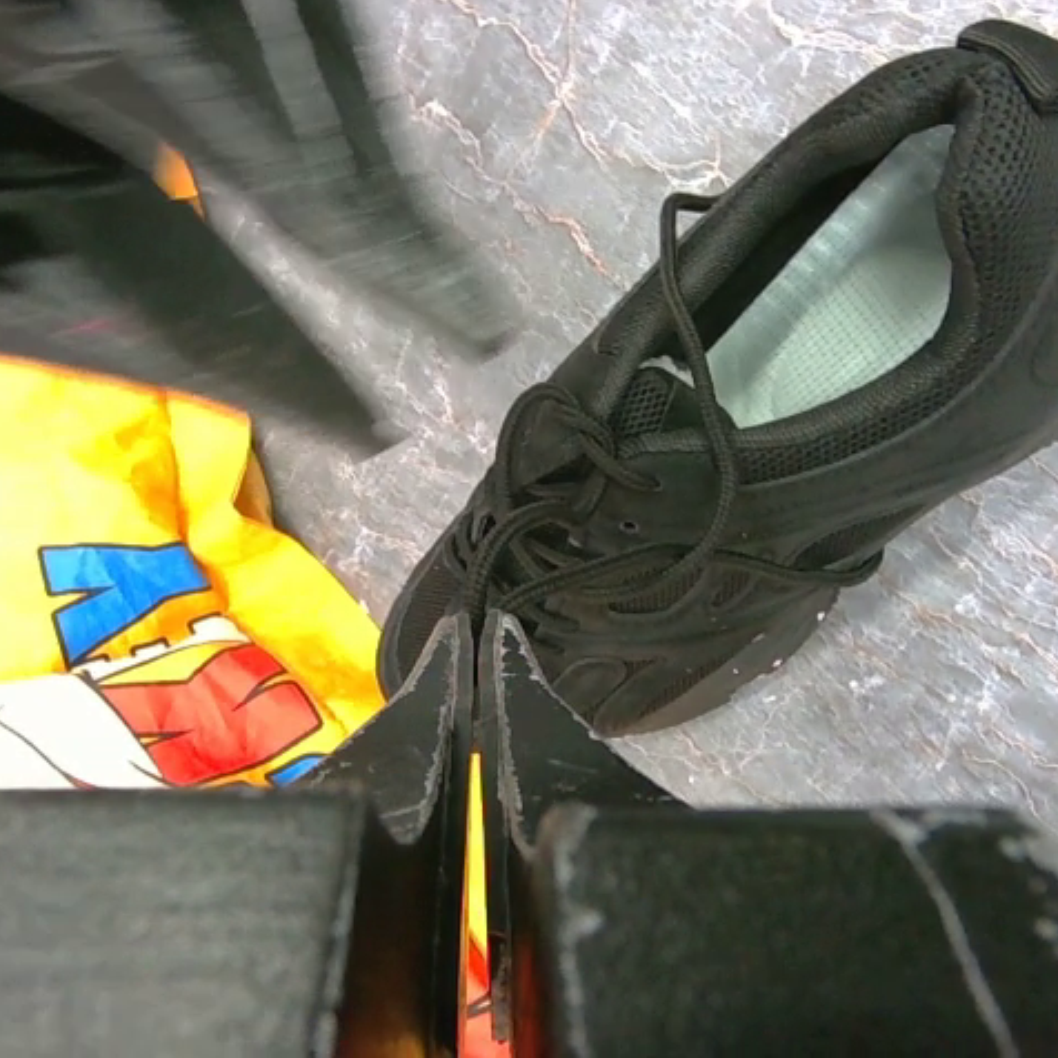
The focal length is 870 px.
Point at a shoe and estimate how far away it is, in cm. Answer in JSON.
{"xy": [830, 418], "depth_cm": 18.2}
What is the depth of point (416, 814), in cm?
7.1
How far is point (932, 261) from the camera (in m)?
0.203
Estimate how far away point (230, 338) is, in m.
0.153
